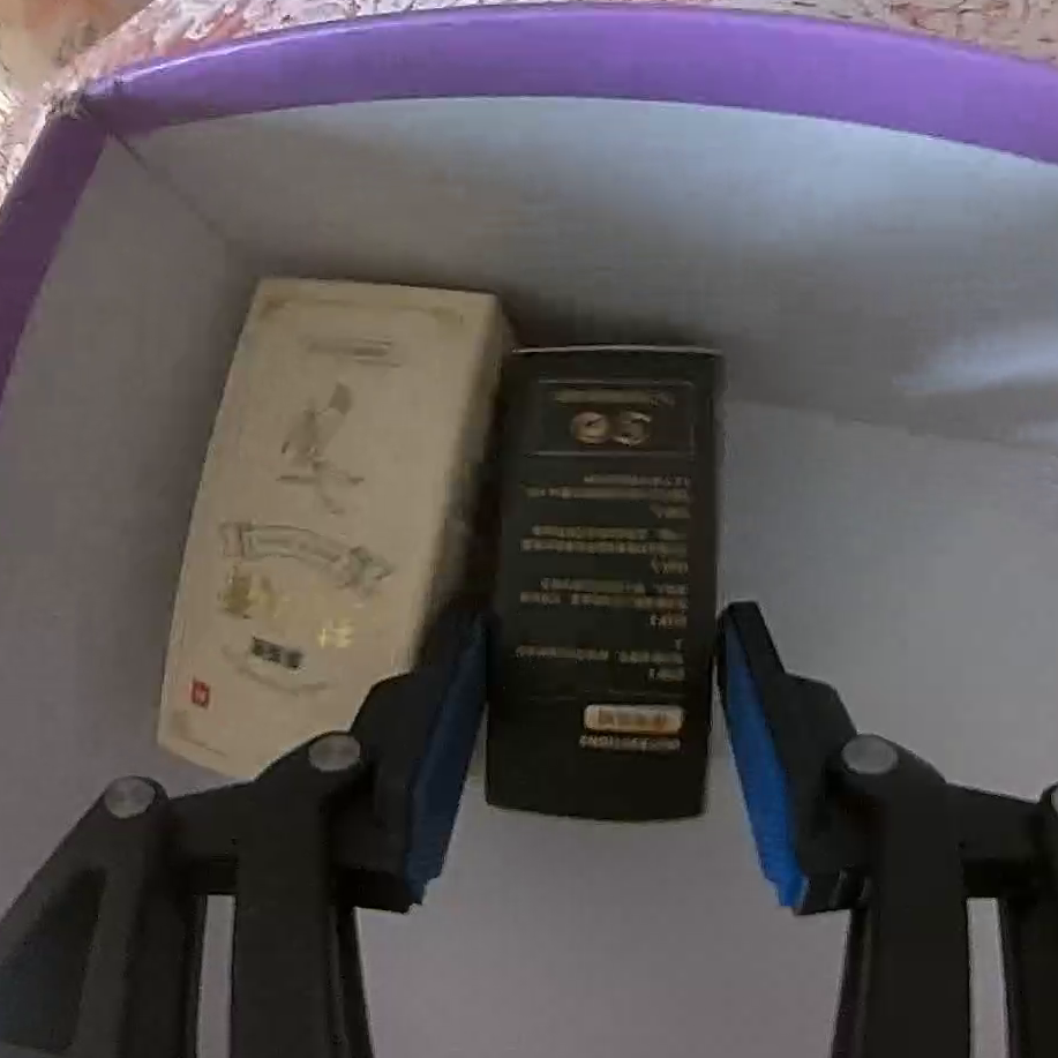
1. Would rotating the camera to the right push the cream carton at (x=330, y=519) further from the centre of view?
a) no
b) yes
b)
2. If the cream carton at (x=330, y=519) were pushed to the left in the image, would it end up nearer the photo's centre?
a) no
b) yes
a)
